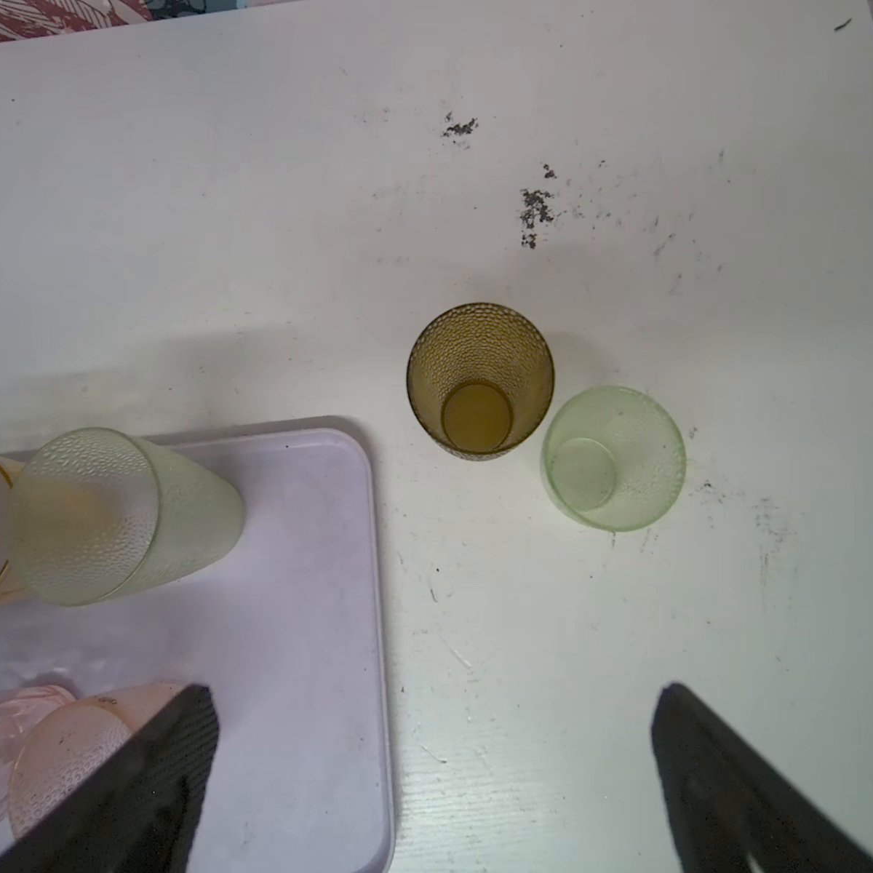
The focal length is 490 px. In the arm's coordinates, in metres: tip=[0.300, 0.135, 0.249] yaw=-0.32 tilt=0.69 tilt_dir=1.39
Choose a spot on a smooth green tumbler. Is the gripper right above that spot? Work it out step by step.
Smooth green tumbler: at (615, 449)
Going straight down, the gripper lands at: (471, 592)
Gap right in the picture ≈ 0.098 m
Gap up in the picture ≈ 0.087 m
Picture right, in the arm's axes = (cos(yaw), sin(yaw)) = (cos(-0.32), sin(-0.32)) = (0.949, -0.315)
Picture up, in the arm's axes = (-sin(yaw), cos(yaw)) = (0.315, 0.949)
Move = gap right × picture right + gap up × picture up = 0.098 × (0.949, -0.315) + 0.087 × (0.315, 0.949) = (0.120, 0.052) m
Target = tip + move = (0.300, 0.135) + (0.120, 0.052) = (0.420, 0.187) m
Distance to move = √(0.120² + 0.052²) = 0.131 m
Lined up (within 0.02 m)? 0.131 ≥ 0.02, so no
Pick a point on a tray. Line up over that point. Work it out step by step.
Tray: at (265, 628)
Going straight down, the gripper lands at: (471, 592)
Gap right in the picture ≈ -0.138 m
Gap up in the picture ≈ -0.023 m
Picture right, in the arm's axes = (cos(yaw), sin(yaw)) = (cos(-0.32), sin(-0.32)) = (0.949, -0.315)
Picture up, in the arm's axes = (-sin(yaw), cos(yaw)) = (0.315, 0.949)
Move = gap right × picture right + gap up × picture up = -0.138 × (0.949, -0.315) + (-0.023) × (0.315, 0.949) = (-0.138, 0.022) m
Target = tip + move = (0.300, 0.135) + (-0.138, 0.022) = (0.162, 0.157) m
Distance to move = √((-0.138)² + 0.022²) = 0.140 m
Lined up before the move (within 0.02 m)? 0.140 ≥ 0.02, so no
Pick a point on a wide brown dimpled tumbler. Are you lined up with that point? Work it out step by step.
Wide brown dimpled tumbler: at (479, 359)
Going straight down, the gripper lands at: (471, 592)
Gap right in the picture ≈ 0.009 m
Gap up in the picture ≈ 0.139 m
Picture right, in the arm's axes = (cos(yaw), sin(yaw)) = (cos(-0.32), sin(-0.32)) = (0.949, -0.315)
Picture up, in the arm's axes = (-sin(yaw), cos(yaw)) = (0.315, 0.949)
Move = gap right × picture right + gap up × picture up = 0.009 × (0.949, -0.315) + 0.139 × (0.315, 0.949) = (0.052, 0.129) m
Target = tip + move = (0.300, 0.135) + (0.052, 0.129) = (0.352, 0.264) m
Distance to move = √(0.052² + 0.129²) = 0.139 m
Lined up (within 0.02 m)? 0.139 ≥ 0.02, so no
